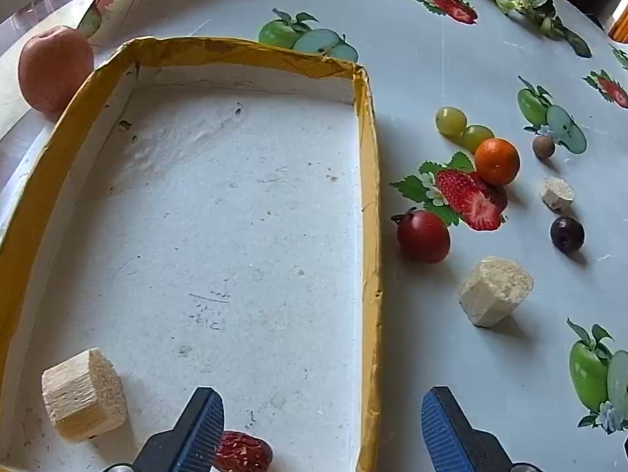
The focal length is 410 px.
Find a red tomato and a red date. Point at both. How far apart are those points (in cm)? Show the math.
Red tomato: pixel (423, 235), depth ≈ 22.5 cm
Red date: pixel (245, 453), depth ≈ 16.3 cm
Offset across the image ≈ 13.7 cm
Depth offset = 22.5 − 16.3 = 6.2 cm
Straight-line distance = √(offset across the image² + depth offset²) = √(13.7² + 6.2²) = 15.0 cm
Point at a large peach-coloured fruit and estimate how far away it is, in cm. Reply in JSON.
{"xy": [55, 65], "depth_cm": 22.6}
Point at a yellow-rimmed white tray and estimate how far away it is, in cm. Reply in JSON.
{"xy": [372, 228], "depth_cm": 20.2}
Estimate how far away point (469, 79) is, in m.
0.33
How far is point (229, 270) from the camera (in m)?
0.22
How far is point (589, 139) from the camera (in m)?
0.34
